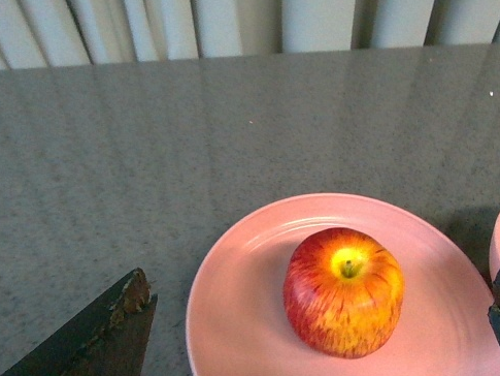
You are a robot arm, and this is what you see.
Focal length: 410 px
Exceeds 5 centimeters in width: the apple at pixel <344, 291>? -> Yes
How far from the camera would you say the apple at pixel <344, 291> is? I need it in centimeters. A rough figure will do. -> 22 centimeters
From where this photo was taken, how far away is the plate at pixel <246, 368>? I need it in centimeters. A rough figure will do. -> 25 centimeters
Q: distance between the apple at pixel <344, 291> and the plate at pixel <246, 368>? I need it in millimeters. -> 82 millimeters
